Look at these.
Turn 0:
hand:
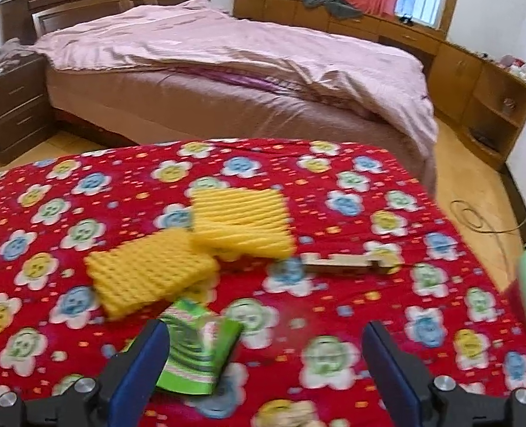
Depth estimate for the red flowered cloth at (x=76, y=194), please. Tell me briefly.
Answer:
That's 26.4 centimeters.
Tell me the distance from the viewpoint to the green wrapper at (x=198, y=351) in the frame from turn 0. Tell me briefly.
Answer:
Depth: 15.8 centimeters.
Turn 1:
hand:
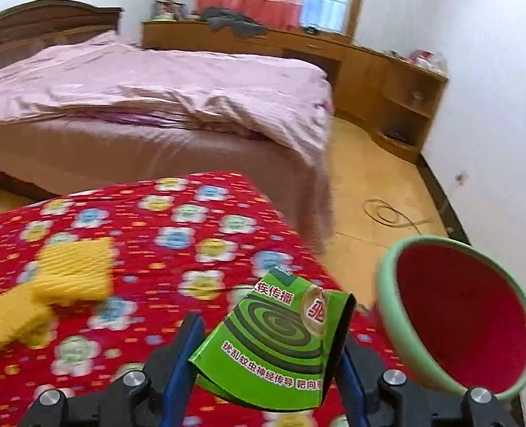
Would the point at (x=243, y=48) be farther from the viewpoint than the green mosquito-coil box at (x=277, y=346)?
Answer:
Yes.
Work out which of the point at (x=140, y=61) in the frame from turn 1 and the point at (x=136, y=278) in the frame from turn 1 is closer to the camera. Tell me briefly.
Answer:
The point at (x=136, y=278) in the frame from turn 1, it seems.
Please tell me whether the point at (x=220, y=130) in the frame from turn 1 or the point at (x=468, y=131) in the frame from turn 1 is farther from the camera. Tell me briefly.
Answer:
The point at (x=468, y=131) in the frame from turn 1 is more distant.
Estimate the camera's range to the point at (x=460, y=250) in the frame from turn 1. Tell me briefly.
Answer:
The camera is 36.0 centimeters from the point at (x=460, y=250) in the frame from turn 1.
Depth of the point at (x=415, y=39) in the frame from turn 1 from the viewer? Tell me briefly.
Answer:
Around 256.9 centimeters.
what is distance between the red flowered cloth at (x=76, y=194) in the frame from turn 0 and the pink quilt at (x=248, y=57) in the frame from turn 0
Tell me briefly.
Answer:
Around 82.9 centimeters.
